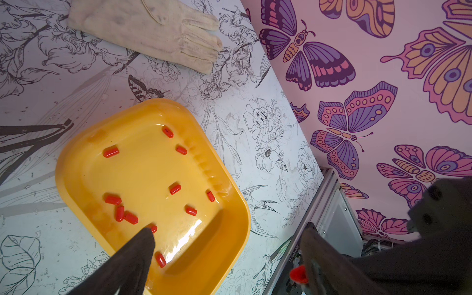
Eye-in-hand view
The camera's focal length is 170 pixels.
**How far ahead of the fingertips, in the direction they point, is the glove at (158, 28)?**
29.7cm from the fingertips.

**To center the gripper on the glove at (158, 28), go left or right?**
Pretty sure it's left.

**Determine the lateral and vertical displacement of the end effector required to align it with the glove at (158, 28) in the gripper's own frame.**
It's 12.7cm to the left and 13.0cm up in the gripper's frame.

